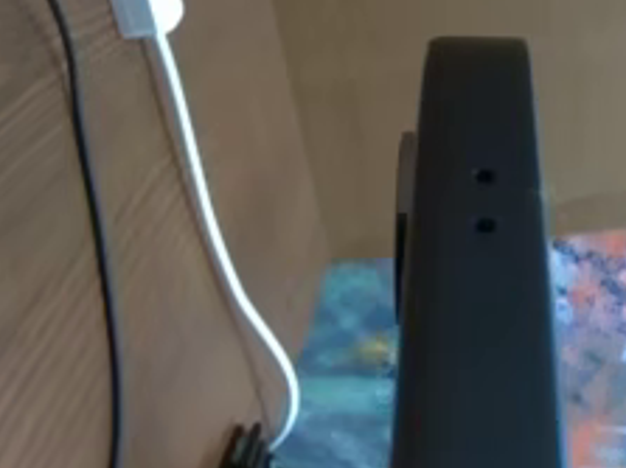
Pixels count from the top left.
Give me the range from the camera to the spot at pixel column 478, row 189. 3.7 in
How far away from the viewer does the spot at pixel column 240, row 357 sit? 27.6 in
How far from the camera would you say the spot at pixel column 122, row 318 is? 20.7 in
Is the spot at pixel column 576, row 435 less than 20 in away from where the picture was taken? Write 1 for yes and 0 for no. 0
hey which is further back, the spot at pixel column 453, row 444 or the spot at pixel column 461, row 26 The spot at pixel column 461, row 26
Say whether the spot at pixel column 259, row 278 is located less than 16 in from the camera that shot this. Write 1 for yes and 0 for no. 0
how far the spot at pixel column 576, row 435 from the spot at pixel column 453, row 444 44.7 in
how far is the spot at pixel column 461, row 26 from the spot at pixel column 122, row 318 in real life 21.5 in
